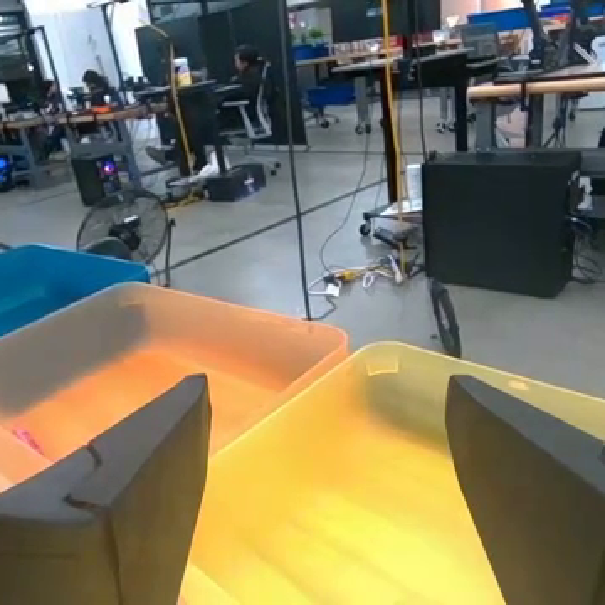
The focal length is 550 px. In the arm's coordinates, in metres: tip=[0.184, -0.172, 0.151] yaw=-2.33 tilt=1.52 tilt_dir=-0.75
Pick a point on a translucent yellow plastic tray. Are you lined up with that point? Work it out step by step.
Translucent yellow plastic tray: pixel (336, 523)
Going straight down, the gripper lands: below the image
Offset right in the image: about -0.001 m
Offset up in the image: about 0.133 m
Image right, in the arm's axes = (cos(yaw), sin(yaw)) = (cos(-2.33), sin(-2.33)) = (-0.688, -0.725)
Image up, in the arm's axes = (-sin(yaw), cos(yaw)) = (0.725, -0.688)
Move = offset right * image right + offset up * image up = -0.001 * (-0.688, -0.725) + 0.133 * (0.725, -0.688) = (0.097, -0.091) m
Target = tip + move = (0.184, -0.172) + (0.097, -0.091) = (0.281, -0.263) m
Length of the move = sqrt(0.097^2 + (-0.091)^2) = 0.133 m
Lined up (within 0.02 m)? 0.133 >= 0.02, so no
